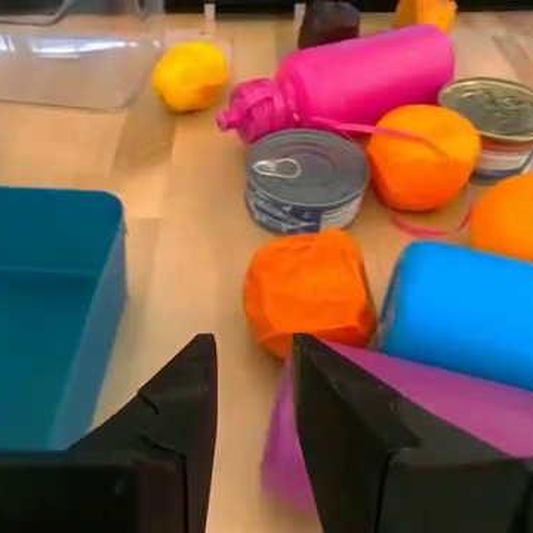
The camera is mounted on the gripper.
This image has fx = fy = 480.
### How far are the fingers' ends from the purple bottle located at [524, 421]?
about 0.137 meters

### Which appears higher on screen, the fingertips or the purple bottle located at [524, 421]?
the fingertips

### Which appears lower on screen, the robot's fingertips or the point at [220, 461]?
the point at [220, 461]

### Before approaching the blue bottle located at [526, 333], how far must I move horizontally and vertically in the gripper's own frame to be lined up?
right 0.131 meters; down 0.042 meters

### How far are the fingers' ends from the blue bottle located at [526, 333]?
about 0.164 meters

